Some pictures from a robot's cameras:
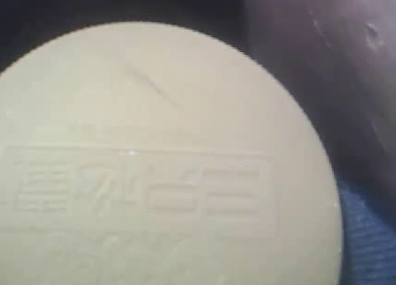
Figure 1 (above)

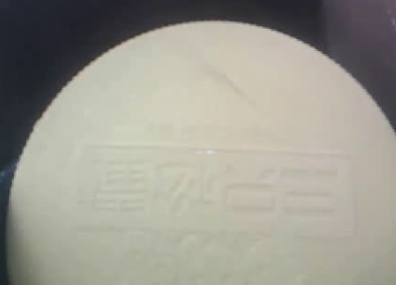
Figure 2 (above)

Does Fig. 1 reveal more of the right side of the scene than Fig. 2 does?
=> yes
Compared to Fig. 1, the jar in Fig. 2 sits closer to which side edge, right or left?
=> right
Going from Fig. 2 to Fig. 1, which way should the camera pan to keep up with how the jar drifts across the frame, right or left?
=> left
